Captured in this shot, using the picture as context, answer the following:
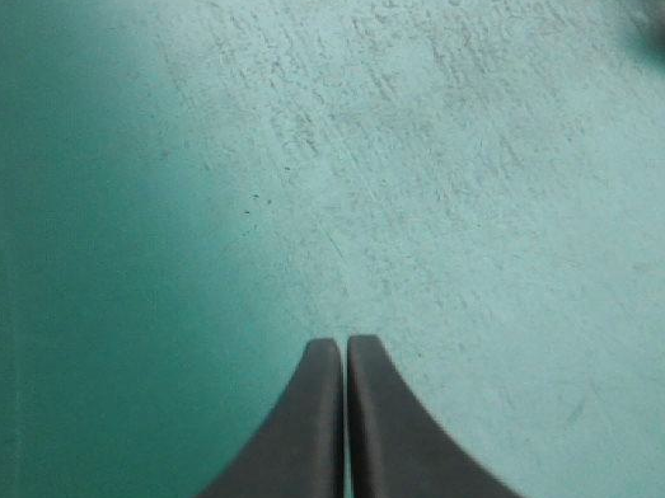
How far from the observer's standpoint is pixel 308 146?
451 millimetres

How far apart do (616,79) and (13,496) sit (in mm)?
478

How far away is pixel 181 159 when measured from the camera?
45.7 centimetres

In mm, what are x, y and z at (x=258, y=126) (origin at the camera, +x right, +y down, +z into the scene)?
(-55, -91, 461)

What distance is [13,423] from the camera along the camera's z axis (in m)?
0.398

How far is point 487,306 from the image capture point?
39.6 centimetres

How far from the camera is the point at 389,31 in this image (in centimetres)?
48.3

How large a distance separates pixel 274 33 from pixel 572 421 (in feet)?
1.147

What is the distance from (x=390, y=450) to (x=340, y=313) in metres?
0.325

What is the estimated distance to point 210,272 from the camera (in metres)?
0.422

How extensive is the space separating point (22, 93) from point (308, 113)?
227 mm

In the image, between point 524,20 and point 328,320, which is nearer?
point 328,320

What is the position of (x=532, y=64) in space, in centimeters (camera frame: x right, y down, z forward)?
(14.7, -13.7, 46.0)

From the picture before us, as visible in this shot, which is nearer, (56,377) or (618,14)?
(56,377)

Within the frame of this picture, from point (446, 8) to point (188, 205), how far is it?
0.252 metres

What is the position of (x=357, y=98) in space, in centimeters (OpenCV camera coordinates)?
(1.9, -11.2, 46.3)

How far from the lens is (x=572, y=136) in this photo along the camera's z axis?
43.4 centimetres

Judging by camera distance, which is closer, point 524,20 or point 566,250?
point 566,250

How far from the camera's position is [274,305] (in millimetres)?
410

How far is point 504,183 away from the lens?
1.399ft

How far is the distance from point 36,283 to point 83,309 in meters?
0.040
